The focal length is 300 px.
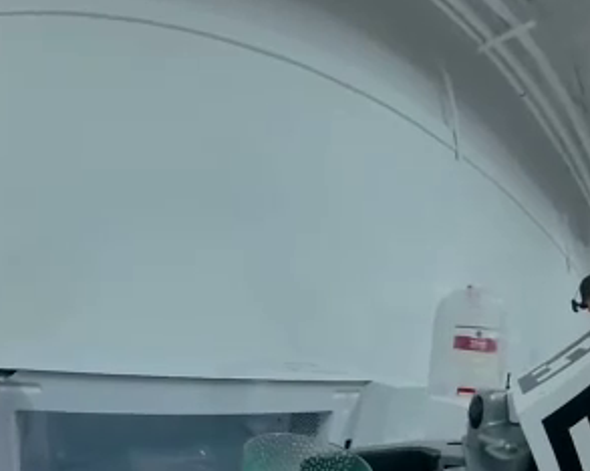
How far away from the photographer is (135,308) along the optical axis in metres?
0.721

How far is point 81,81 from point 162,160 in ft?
1.199

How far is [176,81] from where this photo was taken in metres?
0.976

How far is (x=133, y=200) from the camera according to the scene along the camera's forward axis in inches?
31.28

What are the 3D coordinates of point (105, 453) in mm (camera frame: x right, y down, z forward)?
(-268, 325, 314)

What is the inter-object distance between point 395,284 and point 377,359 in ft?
1.019

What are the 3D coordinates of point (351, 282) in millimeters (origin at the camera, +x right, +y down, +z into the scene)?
(208, 165, 1175)

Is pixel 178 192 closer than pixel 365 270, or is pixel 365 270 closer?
pixel 178 192

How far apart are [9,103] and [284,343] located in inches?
44.56

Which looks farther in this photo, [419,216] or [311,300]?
[419,216]

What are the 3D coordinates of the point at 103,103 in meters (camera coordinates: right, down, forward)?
(-0.520, -0.439, 0.819)

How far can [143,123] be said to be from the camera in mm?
873

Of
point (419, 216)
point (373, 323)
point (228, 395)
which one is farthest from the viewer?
point (419, 216)

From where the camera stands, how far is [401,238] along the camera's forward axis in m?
1.402

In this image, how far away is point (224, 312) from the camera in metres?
0.865

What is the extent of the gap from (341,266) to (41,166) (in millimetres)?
1016

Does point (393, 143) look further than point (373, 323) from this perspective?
Yes

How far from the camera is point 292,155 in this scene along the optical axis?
1.153 m

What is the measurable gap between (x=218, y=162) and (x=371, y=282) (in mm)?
708

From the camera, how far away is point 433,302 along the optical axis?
4.816ft

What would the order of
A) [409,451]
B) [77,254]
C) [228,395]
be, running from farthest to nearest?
[77,254]
[228,395]
[409,451]

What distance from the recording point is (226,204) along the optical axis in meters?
0.956

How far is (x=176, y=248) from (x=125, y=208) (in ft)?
0.599
